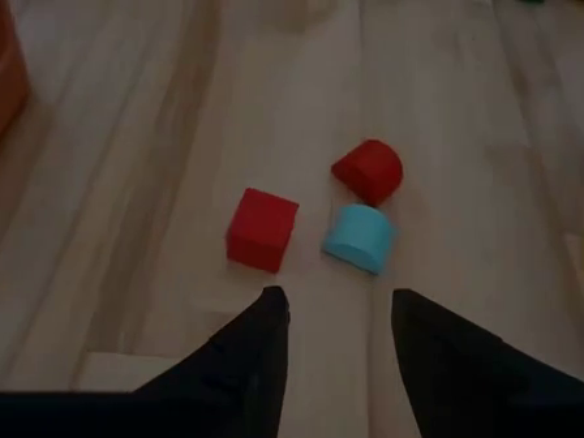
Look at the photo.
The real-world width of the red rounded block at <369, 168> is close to 38 millimetres.
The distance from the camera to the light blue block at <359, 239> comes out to 234 millimetres.
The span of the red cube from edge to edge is 30 millimetres.
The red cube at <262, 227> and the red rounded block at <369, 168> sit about 84 millimetres from each other.
